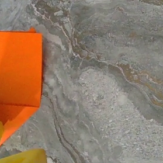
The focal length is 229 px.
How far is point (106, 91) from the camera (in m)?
0.264
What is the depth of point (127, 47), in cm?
26.1
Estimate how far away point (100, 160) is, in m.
0.251
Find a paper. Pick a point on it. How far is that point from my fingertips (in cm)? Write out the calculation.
Where the fingertips would meet: pixel (111, 159), depth: about 9.3 cm
Paper: pixel (7, 69), depth: about 32.0 cm
Ahead = object depth - fingertip depth = 32.0 - 9.3 = 22.7 cm
Right of the fingertips: about -14.3 cm
Down from the fingertips: about -4.0 cm
Straight-line distance = sqrt(ahead^2 + right^2 + down^2) = sqrt(22.7^2 + (-14.3)^2 + (-4.0)^2) = 27.1 cm
